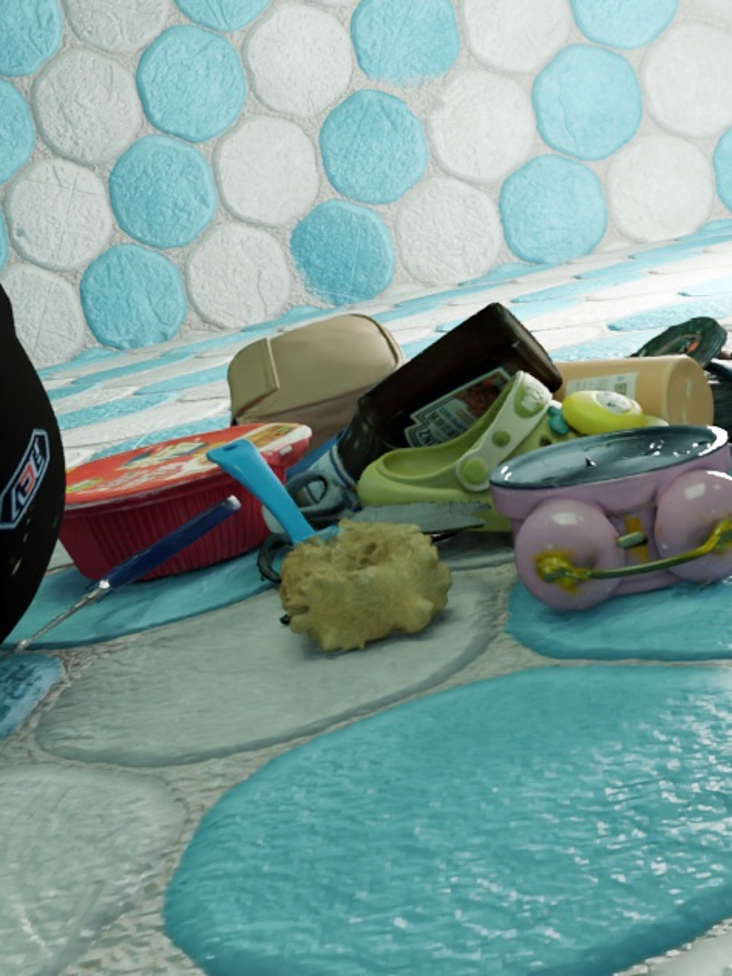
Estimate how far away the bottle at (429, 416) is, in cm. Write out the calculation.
Edge pixels: (287, 488), (535, 340)
Physical span across the view ≈ 17.3 cm
Span in the image = √((535 - 287)² + (488 - 340)²) = 289 px
Focal length ≈ 1420 px
Distance from the camera = focal length × physical span / span in the image = 1420 × 17.3 / 289 = 85.0 cm
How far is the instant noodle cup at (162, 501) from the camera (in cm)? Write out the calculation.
Edge pixels: (63, 510), (306, 448)
Physical span across the view ≈ 16.4 cm
Span in the image = √((306 - 63)² + (510 - 448)²) = 251 px
Distance from the camera = focal length × physical span / span in the image = 1420 × 16.4 / 251 = 92.8 cm
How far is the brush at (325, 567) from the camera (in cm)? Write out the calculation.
Edge pixels: (208, 457), (452, 582)
Physical span across the view ≈ 14.3 cm
Span in the image = √((452 - 208)² + (582 - 457)²) = 274 px
Distance from the camera = focal length × physical span / span in the image = 1420 × 14.3 / 274 = 74.1 cm
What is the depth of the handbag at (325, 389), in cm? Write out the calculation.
Edge pixels: (230, 413), (403, 355)
Physical span across the view ≈ 14.6 cm
Span in the image = √((403 - 230)² + (413 - 355)²) = 182 px
Distance from the camera = focal length × physical span / span in the image = 1420 × 14.6 / 182 = 113.9 cm
